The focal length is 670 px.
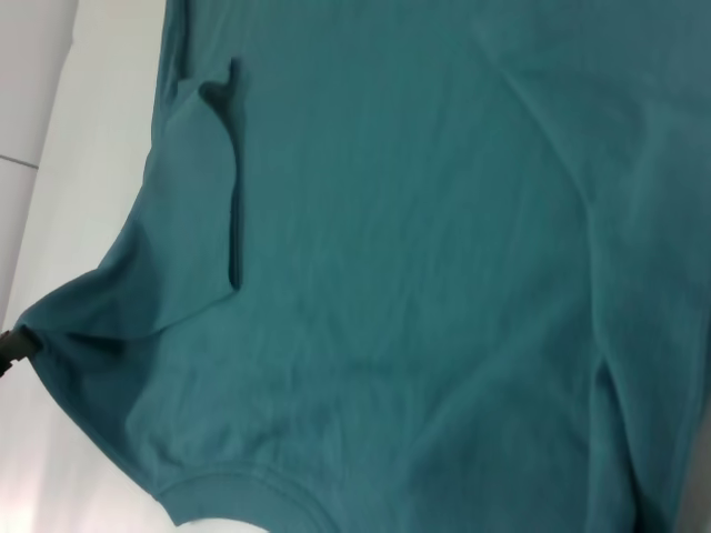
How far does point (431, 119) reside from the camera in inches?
11.66

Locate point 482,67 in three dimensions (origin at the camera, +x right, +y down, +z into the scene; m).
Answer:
(0.050, -0.083, 0.279)

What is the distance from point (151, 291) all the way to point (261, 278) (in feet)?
0.44

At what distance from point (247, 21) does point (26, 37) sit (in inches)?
20.55

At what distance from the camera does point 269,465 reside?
1.075 feet

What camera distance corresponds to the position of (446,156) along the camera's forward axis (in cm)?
28.4

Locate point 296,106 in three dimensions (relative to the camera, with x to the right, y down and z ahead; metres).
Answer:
(-0.038, -0.094, 0.388)

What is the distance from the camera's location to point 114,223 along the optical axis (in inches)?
23.26

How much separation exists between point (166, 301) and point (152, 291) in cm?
2.2

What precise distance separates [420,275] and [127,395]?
0.28 meters

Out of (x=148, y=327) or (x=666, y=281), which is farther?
(x=148, y=327)

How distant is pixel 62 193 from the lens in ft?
2.42

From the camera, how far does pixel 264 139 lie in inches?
15.99

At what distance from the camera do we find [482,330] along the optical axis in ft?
0.81

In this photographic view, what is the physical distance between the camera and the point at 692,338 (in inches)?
7.48

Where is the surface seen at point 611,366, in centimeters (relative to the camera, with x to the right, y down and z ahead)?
(7.5, 2.9, 20.3)

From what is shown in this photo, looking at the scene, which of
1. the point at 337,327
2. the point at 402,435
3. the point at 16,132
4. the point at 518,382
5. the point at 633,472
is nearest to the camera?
the point at 633,472

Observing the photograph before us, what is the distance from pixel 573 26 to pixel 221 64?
0.965 ft

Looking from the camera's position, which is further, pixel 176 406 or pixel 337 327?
pixel 176 406

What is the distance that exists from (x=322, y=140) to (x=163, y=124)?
207 millimetres

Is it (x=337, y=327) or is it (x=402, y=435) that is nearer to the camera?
(x=402, y=435)

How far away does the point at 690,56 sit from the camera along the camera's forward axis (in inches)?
8.22

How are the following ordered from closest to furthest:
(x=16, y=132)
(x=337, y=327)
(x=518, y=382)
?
1. (x=518, y=382)
2. (x=337, y=327)
3. (x=16, y=132)
